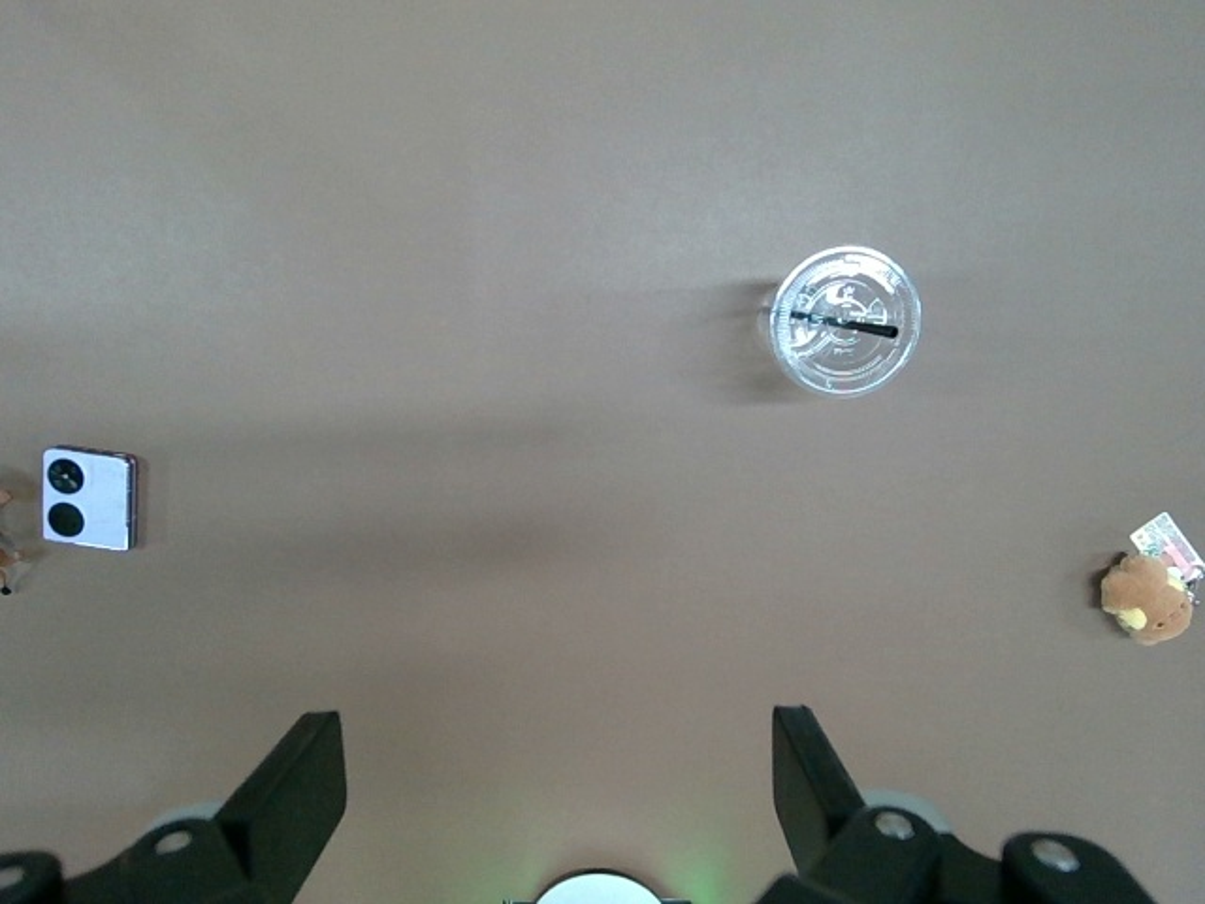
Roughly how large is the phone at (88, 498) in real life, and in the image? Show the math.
Actual span ≈ 8.8 cm
Edge pixels: (88, 546), (90, 450)
Span in pixels = √((90 − 88)² + (546 − 450)²) = 96 px
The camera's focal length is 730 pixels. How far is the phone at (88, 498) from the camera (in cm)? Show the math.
Distance = focal length × actual span / span in pixels = 730 × 8.8 / 96 = 66.9 cm
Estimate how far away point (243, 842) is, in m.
0.112
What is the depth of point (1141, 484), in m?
0.635
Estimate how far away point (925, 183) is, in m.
0.589
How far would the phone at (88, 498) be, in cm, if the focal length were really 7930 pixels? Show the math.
Distance = focal length × actual span / span in pixels = 7930 × 8.8 / 96 = 726.9 cm
